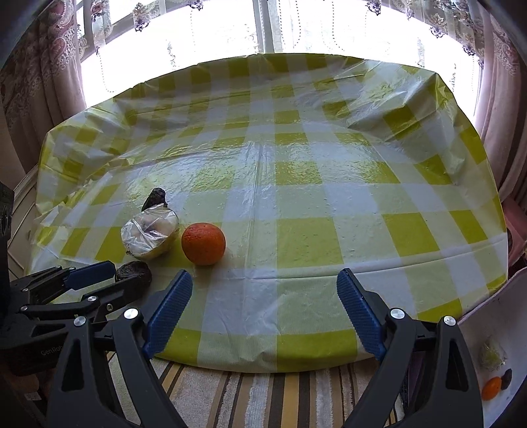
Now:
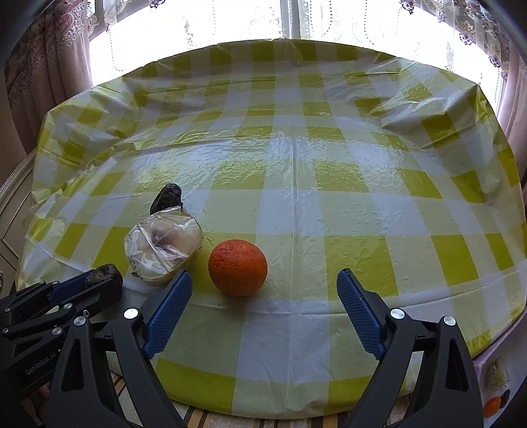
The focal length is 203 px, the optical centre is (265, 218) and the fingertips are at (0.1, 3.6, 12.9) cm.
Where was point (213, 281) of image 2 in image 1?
[185, 253]
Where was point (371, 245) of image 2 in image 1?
[319, 224]
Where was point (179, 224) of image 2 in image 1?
[162, 215]
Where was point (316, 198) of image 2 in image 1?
[274, 191]
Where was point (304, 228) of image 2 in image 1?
[261, 215]
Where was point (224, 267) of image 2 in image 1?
[190, 239]
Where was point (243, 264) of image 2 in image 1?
[203, 236]
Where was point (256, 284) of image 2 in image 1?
[215, 252]
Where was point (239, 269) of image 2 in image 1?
[201, 240]
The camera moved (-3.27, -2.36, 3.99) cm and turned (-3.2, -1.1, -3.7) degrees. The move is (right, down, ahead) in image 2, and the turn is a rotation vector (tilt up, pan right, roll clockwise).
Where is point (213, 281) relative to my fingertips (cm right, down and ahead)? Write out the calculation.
Match in image 1: (185, 253)
Lens distortion: small
Without the rotation = (185, 253) rotated by (3.2, 1.1, 3.7) degrees = (188, 236)
Disparity in y = 236 - 281 = -45 px
Pixels from centre = 236 - 218 = 18 px
Depth = (focal length × move down - pixels from centre × move ahead) / disparity = (203 × (-2.36) - 18 × 3.99) / (-45) = (-479.08 - 71.82) / (-45) = -550.9 / (-45) = 12.2 cm
Right of the camera ≈ -3.3 cm
Down from the camera ≈ 4.0 cm
From the fingertips = (right, down, depth) - fingertips = (-3.3, 4.0, 12.2) - (0.1, 3.6, 12.9) = (-3.4, 0.4, -0.7) cm
If I closed now, would that point be between the fingertips? maybe
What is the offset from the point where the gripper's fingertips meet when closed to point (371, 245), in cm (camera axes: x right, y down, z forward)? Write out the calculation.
Match in image 1: (319, 224)
Lens distortion: too large to triangulate
Estimated depth ≈ 15.2 cm
Right of the camera ≈ 8.9 cm
Down from the camera ≈ 2.2 cm
From the fingertips = (right, down, depth) - fingertips = (8.9, 2.2, 15.2) - (0.1, 3.6, 12.9) = (8.8, -1.4, 2.3) cm
If I closed now, would that point be between the fingertips? no
